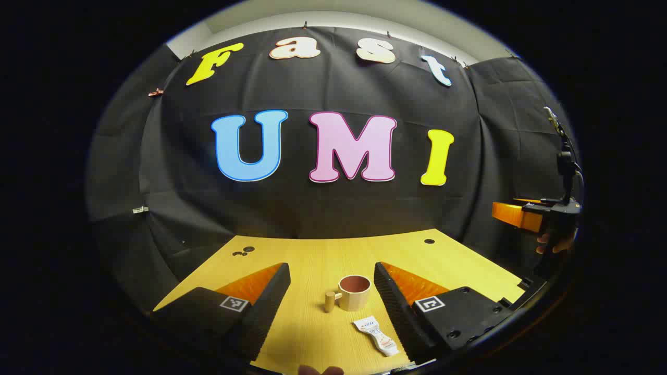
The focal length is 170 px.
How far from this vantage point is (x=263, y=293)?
8.6cm

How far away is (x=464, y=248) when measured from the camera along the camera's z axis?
54.4 centimetres

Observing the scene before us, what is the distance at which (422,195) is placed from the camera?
70.3 centimetres

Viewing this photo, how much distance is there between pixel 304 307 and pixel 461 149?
1.00m

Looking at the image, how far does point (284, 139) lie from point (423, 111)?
609 mm

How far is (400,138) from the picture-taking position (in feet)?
2.02

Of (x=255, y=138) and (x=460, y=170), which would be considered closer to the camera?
(x=255, y=138)

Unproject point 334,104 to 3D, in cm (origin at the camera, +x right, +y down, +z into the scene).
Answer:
(0.7, -37.0, 54.7)

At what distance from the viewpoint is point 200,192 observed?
0.59 metres

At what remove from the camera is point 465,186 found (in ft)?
2.33

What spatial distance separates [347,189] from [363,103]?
39.7 cm

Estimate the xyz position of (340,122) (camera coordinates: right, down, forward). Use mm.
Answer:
(28, -290, 573)

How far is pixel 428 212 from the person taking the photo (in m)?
0.74

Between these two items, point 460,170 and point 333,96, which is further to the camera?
point 460,170

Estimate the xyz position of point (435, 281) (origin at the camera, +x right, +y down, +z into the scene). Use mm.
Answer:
(334, 334, 392)

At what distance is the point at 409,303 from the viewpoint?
7.2 centimetres

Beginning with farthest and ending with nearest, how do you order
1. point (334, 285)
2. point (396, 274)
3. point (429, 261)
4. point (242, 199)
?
point (242, 199) → point (429, 261) → point (334, 285) → point (396, 274)

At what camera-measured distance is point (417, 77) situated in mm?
524

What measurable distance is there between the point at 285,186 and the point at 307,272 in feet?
1.24

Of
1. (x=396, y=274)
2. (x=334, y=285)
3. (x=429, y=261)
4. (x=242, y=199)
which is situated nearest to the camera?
(x=396, y=274)

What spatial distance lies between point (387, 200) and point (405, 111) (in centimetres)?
44.3

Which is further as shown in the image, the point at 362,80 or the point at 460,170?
the point at 460,170

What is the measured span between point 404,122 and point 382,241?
0.61 meters
